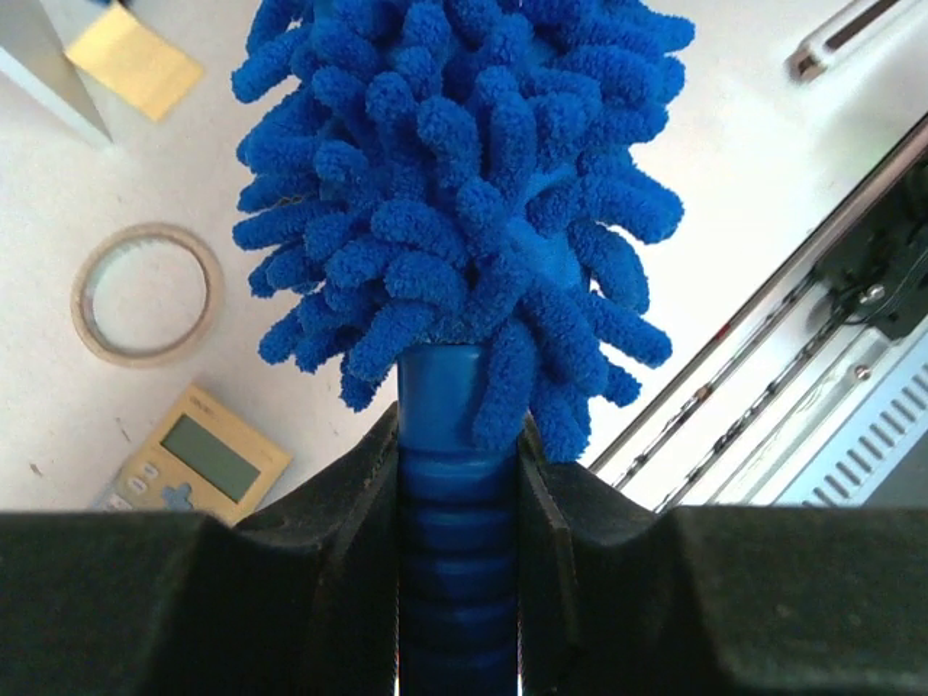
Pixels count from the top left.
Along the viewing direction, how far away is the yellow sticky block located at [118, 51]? approx. 38.3 cm
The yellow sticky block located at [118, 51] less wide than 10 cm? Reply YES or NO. YES
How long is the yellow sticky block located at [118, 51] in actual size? approx. 7.7 cm
